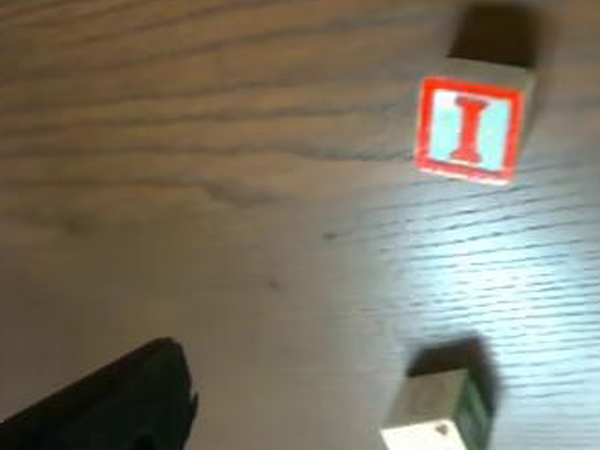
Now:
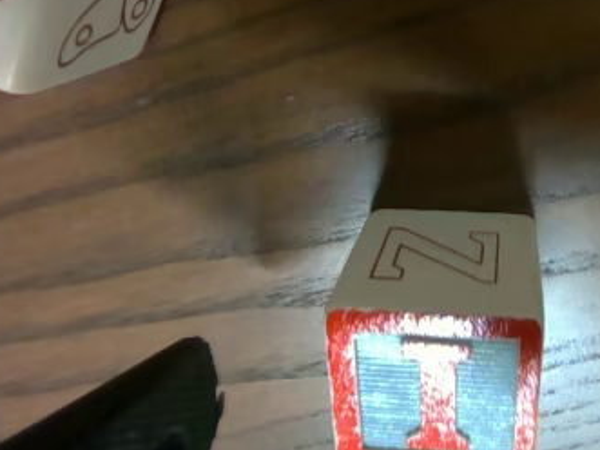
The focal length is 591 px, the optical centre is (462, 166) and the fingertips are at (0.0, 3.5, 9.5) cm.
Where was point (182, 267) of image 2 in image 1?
[340, 84]
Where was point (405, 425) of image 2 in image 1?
[451, 146]
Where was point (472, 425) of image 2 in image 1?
[484, 147]
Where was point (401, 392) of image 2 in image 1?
[452, 128]
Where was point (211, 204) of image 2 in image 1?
[361, 47]
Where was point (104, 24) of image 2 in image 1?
out of view
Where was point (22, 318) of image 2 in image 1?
[249, 105]
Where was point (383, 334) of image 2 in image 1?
[449, 93]
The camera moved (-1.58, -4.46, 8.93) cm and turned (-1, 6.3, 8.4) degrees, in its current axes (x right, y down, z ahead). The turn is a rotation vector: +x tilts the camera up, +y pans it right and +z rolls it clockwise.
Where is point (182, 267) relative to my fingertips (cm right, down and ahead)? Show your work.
Same point in image 1: (340, 84)
Lens distortion: small
Without the rotation = (340, 84) rotated by (1, -6.3, -8.4) degrees = (258, 95)
Shift in y = 95 − 267 = -172 px
Pixels from centre = 95 − 166 = -71 px
Depth = (focal length × move down − pixels from centre × move ahead) ÷ shift = (591 × (-4.46) − (-71) × 8.93) ÷ (-172) = (-2635.86 − (-634.03)) ÷ (-172) = -2001.83 ÷ (-172) = 11.6 cm
Right of the camera = (x − centre x) × depth ÷ focal length = (182 − 462) × 11.6 ÷ 591 = -5.5 cm
Down from the camera = (y − centre y) × depth ÷ focal length = (267 − 166) × 11.6 ÷ 591 = 2.0 cm
From the fingertips = (right, down, depth) − fingertips = (-5.5, 2.0, 11.6) − (0.0, 3.5, 9.5) = (-5.5, -1.5, 2.1) cm
Between the fingers? no
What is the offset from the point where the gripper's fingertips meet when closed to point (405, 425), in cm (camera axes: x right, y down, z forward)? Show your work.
Same point in image 1: (451, 146)
Lens distortion: small
Without the rotation = (451, 146) rotated by (1, -6.3, -8.4) degrees = (382, 142)
Shift in y = 142 − 425 = -283 px
Pixels from centre = 142 − 166 = -24 px
Depth = (focal length × move down − pixels from centre × move ahead) ÷ shift = (591 × (-4.46) − (-24) × 8.93) ÷ (-283) = (-2635.86 − (-214.32)) ÷ (-283) = -2421.54 ÷ (-283) = 8.6 cm
Right of the camera = (x − centre x) × depth ÷ focal length = (405 − 462) × 8.6 ÷ 591 = -0.8 cm
Down from the camera = (y − centre y) × depth ÷ focal length = (425 − 166) × 8.6 ÷ 591 = 3.8 cm
From the fingertips = (right, down, depth) − fingertips = (-0.8, 3.8, 8.6) − (0.0, 3.5, 9.5) = (-0.8, 0.3, -0.9) cm
Between the fingers? yes
